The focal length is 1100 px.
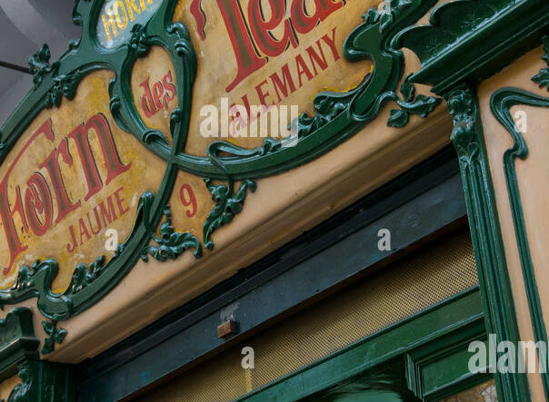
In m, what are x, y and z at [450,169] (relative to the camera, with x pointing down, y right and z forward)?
(-0.09, 0.48, 3.05)

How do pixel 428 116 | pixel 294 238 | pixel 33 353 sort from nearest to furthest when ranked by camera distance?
pixel 428 116
pixel 294 238
pixel 33 353

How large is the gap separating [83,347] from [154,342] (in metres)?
0.34

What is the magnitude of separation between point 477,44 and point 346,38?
0.55 m

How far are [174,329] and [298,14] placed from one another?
4.26ft

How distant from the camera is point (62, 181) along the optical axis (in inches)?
168

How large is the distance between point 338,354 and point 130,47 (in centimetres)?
140

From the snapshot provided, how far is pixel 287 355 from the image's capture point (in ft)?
11.7

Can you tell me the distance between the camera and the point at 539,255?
2.48m

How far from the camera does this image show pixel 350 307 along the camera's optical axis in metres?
3.36

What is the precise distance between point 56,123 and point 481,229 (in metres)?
2.17

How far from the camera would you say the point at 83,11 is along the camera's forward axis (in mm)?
4240

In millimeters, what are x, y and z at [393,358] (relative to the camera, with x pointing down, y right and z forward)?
(442, 331, 3110)

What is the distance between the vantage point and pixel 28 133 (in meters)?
4.44

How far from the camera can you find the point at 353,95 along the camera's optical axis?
310 cm

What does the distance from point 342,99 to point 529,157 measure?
2.36 feet

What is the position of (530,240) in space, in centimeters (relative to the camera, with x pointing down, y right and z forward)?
(9, 58, 251)

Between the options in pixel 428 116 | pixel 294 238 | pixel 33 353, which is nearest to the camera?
pixel 428 116

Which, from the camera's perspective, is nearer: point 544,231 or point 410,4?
point 544,231

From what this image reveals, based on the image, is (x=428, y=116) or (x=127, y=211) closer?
(x=428, y=116)

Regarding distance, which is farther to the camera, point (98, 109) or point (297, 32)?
point (98, 109)

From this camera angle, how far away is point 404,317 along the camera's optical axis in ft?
10.3

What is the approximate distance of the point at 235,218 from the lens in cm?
349
